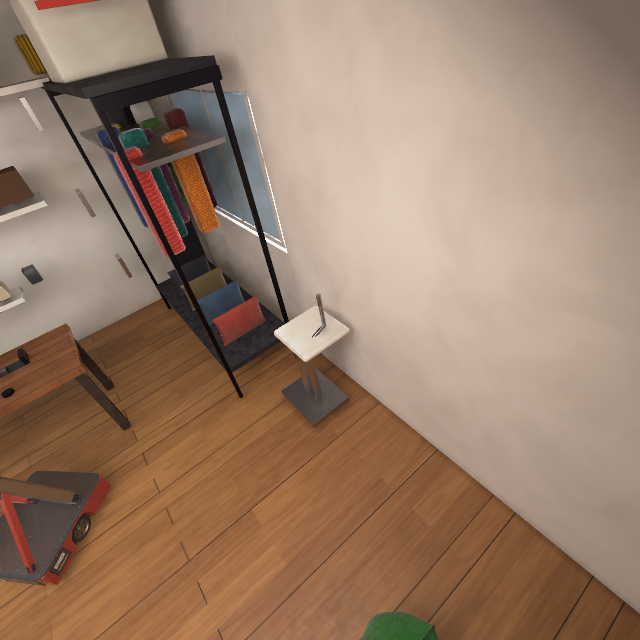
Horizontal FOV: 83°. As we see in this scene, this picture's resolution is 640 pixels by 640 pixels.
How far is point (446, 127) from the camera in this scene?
3.825 ft

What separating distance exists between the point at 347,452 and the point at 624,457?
4.957 feet

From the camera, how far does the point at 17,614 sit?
202.0cm

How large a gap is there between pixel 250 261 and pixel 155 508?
208.9 cm

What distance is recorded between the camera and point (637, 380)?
109.9 centimetres

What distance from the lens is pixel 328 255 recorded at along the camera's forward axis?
2.181 meters

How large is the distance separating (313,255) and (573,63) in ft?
5.349

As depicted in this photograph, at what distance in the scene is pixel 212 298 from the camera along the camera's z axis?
116.91 inches

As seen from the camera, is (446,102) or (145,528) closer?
(446,102)

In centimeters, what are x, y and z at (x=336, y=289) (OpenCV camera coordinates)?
(10.6, -19.6, 232.3)

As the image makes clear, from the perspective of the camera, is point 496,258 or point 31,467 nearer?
point 496,258

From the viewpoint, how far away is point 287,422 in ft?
8.786

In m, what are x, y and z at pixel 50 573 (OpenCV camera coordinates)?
(-1.502, 1.412, 2.016)

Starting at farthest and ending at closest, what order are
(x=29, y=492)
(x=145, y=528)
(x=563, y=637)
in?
(x=145, y=528) → (x=29, y=492) → (x=563, y=637)

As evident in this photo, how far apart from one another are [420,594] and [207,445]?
162.7 centimetres

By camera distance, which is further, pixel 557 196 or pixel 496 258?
pixel 496 258

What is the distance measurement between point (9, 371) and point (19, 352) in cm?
14.1

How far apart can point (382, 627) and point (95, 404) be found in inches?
108.82

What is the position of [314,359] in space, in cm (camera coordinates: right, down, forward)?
(-4.7, 33.9, 310.8)

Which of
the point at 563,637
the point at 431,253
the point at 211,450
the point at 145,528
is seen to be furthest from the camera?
the point at 211,450

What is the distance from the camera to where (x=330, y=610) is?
71.44 inches

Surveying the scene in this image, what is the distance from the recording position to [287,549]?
2050 mm

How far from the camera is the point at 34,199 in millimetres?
2809
